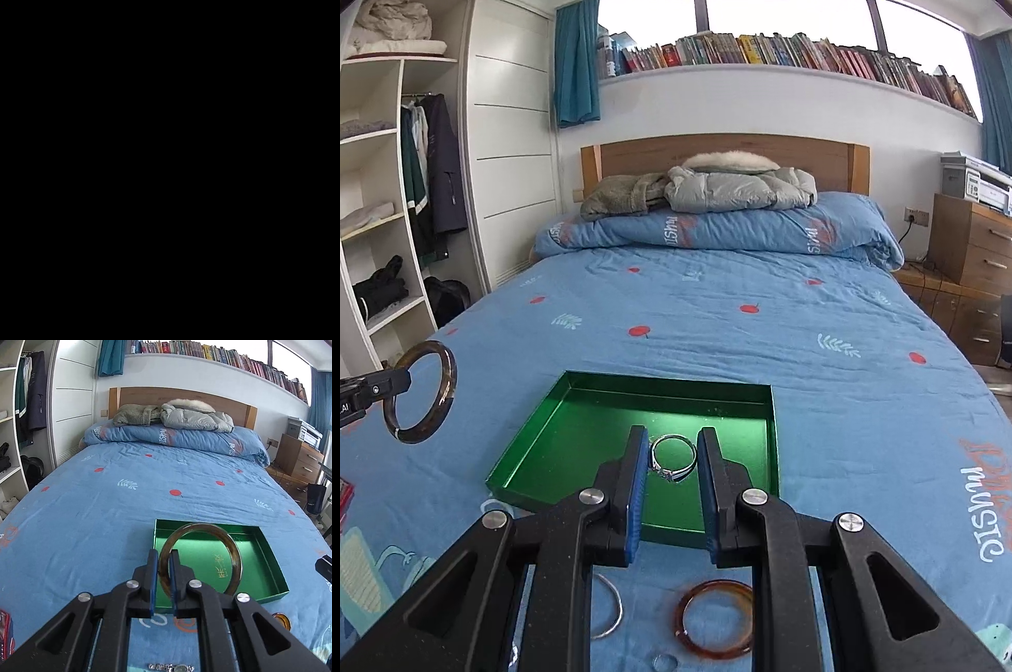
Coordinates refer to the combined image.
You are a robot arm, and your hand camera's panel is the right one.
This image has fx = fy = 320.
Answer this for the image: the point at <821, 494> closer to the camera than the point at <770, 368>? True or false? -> true
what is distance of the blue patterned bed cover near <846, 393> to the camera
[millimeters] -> 429 mm
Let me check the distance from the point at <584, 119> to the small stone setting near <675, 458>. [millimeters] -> 1818 mm
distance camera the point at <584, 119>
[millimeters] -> 1438 mm
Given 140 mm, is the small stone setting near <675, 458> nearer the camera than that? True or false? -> false
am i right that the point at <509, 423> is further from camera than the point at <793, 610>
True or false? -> true
